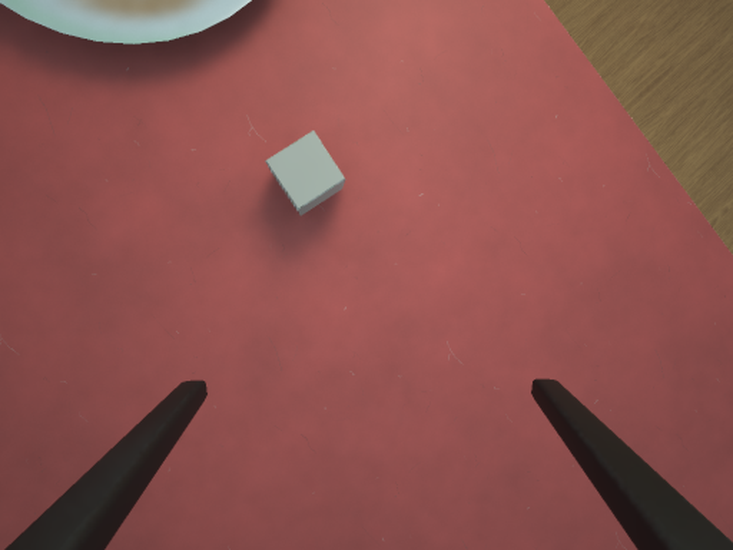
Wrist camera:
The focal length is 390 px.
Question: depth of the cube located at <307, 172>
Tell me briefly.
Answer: 23.7 centimeters from the camera.

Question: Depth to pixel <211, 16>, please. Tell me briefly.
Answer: Roughly 24.2 centimeters.

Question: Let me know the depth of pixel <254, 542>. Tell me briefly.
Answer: 27.8 centimeters.

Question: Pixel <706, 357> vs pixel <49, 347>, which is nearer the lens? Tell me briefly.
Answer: Pixel <49, 347>, it seems.

